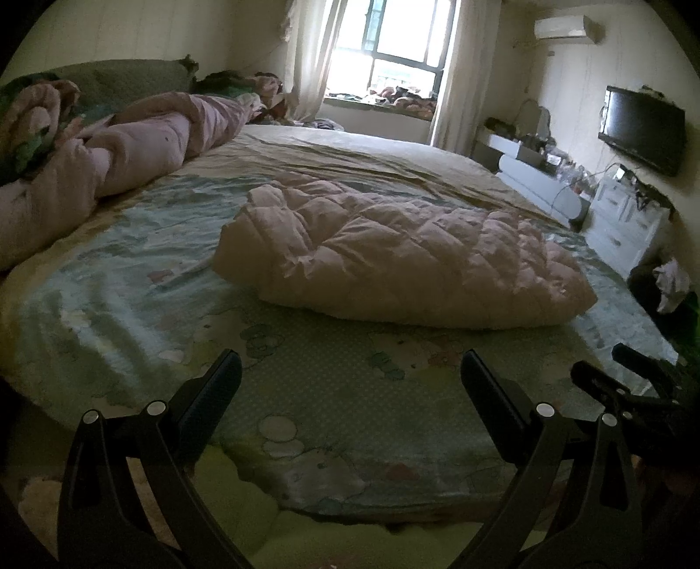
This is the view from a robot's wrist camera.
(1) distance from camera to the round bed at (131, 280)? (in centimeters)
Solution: Somewhere near 31.1 centimeters.
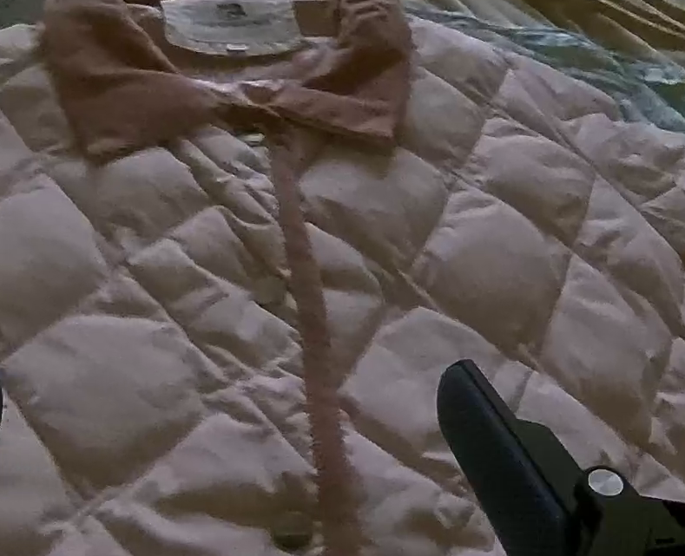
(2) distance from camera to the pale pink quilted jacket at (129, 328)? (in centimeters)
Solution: Somewhere near 20.1 centimeters.
